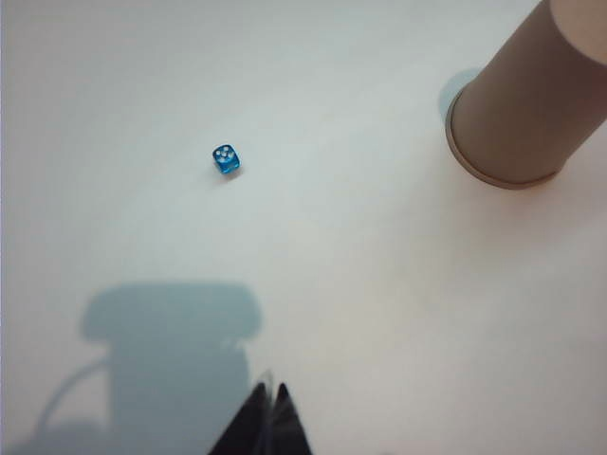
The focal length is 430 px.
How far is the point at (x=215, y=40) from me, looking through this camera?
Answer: About 26.9 cm from the camera.
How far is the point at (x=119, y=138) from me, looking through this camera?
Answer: About 24.9 cm from the camera.
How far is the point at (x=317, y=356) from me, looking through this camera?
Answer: About 22.0 cm from the camera.
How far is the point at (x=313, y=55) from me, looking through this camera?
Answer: About 26.8 cm from the camera.
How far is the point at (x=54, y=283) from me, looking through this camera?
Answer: About 22.5 cm from the camera.
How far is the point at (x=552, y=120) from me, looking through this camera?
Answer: About 19.5 cm from the camera.
